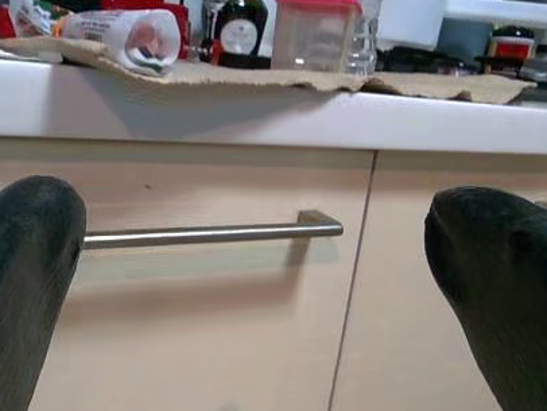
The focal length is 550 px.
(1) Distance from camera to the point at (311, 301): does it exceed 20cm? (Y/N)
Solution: Y
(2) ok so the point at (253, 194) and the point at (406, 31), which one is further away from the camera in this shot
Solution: point at (406, 31)
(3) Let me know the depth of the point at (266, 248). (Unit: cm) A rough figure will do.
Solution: 37
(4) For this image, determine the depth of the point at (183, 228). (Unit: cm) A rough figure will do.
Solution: 33
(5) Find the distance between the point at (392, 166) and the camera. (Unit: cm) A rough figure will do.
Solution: 41
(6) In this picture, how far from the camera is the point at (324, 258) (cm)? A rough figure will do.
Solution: 41
